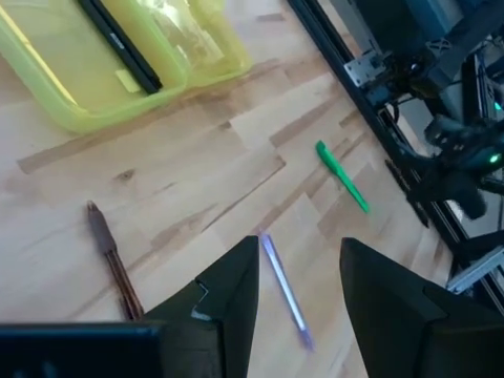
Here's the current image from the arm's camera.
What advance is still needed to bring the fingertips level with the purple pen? The gripper's remaining advance to be level with the purple pen is 0.218 meters.
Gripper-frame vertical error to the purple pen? In the wrist view, the vertical jog that puts the tool tip in line with the purple pen is 0.179 meters down.
